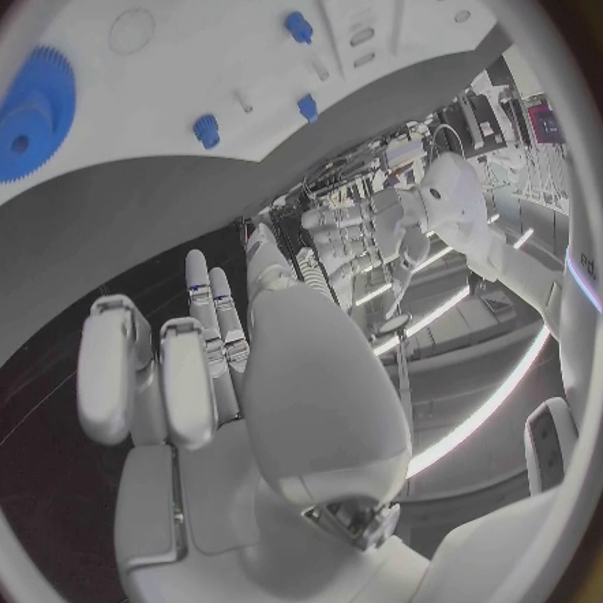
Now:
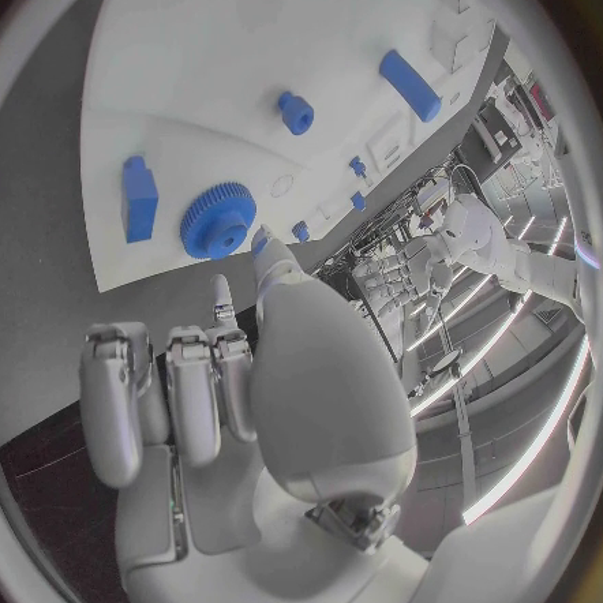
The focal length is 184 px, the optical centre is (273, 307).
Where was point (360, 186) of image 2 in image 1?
[312, 83]
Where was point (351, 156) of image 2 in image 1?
[287, 7]
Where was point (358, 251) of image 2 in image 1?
[312, 194]
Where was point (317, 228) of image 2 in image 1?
[243, 135]
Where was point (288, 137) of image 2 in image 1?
out of view
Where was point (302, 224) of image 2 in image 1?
[208, 119]
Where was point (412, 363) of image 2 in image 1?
[360, 316]
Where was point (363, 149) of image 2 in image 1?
[310, 3]
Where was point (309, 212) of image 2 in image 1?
[216, 97]
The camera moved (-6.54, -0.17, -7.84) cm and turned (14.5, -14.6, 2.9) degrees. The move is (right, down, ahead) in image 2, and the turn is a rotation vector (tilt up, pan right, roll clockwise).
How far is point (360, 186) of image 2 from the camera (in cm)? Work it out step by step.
Same point in image 1: (312, 83)
Lens distortion: too large to triangulate
Estimated depth ≈ 25.3 cm
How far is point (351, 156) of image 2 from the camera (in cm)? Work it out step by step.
Same point in image 1: (287, 7)
Lens distortion: too large to triangulate
Estimated depth ≈ 16.3 cm
